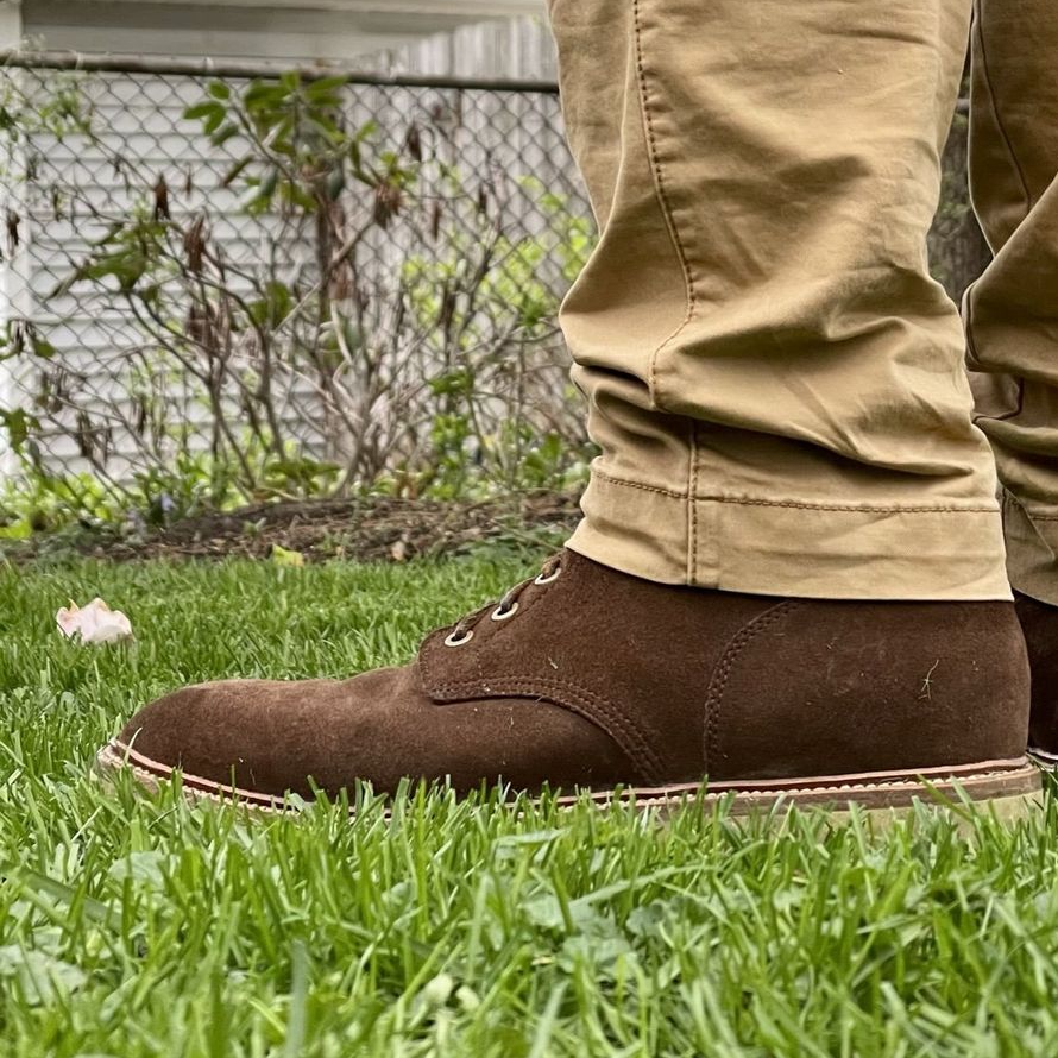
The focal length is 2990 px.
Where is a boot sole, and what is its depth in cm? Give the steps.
Position in the image: (742, 798)
Edges: (95, 767), (1039, 789)
Span in the image = sqrt((1039 - 95)^2 + (789 - 767)^2) = 944 px
Actual span ≈ 29.1 cm
Depth = focal length * actual span / span in the image = 2990 * 29.1 / 944 = 92.2 cm
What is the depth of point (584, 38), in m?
0.93
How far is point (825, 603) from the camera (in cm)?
91.0
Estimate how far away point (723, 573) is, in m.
0.91
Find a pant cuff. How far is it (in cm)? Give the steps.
Position in the image: (792, 546)
Edges: (579, 527), (1005, 561)
Span in the image = sqrt((1005 - 579)^2 + (561 - 527)^2) = 427 px
Actual span ≈ 13.0 cm
Depth = focal length * actual span / span in the image = 2990 * 13.0 / 427 = 91.0 cm
